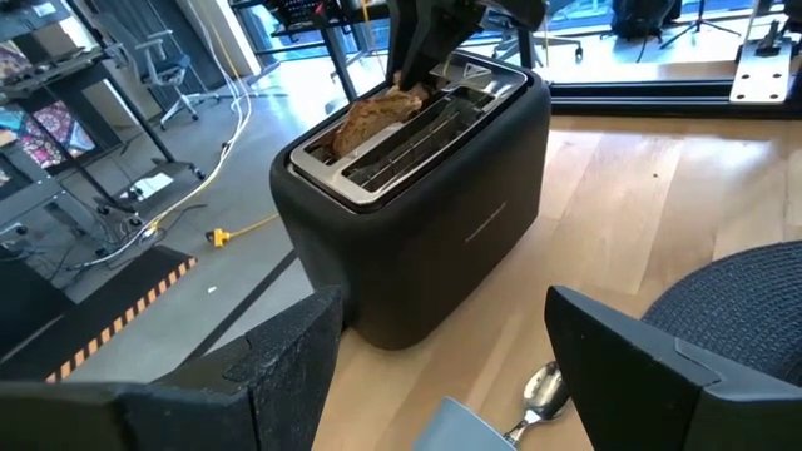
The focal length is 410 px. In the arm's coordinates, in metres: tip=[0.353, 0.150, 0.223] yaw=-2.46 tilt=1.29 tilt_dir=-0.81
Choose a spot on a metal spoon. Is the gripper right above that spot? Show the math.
Metal spoon: at (546, 390)
Going straight down, the gripper lands: below the image
Gap right in the image ≈ 0.039 m
Gap up in the image ≈ 0.093 m
Image right, in the arm's axes = (cos(yaw), sin(yaw)) = (cos(-2.46), sin(-2.46)) = (-0.777, -0.630)
Image up, in the arm's axes = (-sin(yaw), cos(yaw)) = (0.630, -0.777)
Move = gap right * image right + gap up * image up = 0.039 * (-0.777, -0.630) + 0.093 * (0.630, -0.777) = (0.028, -0.097) m
Goal = tip + move = (0.353, 0.150) + (0.028, -0.097) = (0.381, 0.053) m
Distance to move = sqrt(0.028^2 + (-0.097)^2) = 0.101 m
Lined up (within 0.02 m)? 0.101 >= 0.02, so no
